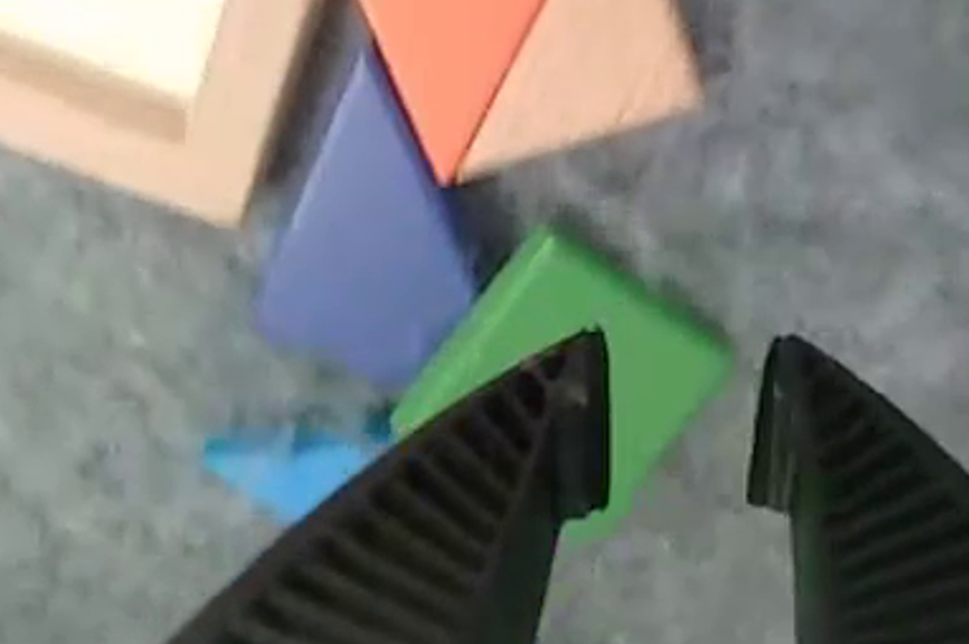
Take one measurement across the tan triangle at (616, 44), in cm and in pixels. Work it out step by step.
Physical span ≈ 2.2 cm
Endpoints: (543, 7), (699, 86)
Span in pixels = √((699 - 543)² + (86 - 7)²) = 175 px
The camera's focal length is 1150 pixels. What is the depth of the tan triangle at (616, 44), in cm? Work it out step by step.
Depth = focal length × physical span / span in pixels = 1150 × 2.2 / 175 = 14.5 cm
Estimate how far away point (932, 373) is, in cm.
17.0
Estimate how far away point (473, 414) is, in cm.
10.8
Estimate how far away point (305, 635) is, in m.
0.083
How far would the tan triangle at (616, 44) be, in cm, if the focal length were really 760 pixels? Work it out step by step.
Depth = focal length × physical span / span in pixels = 760 × 2.2 / 175 = 9.6 cm
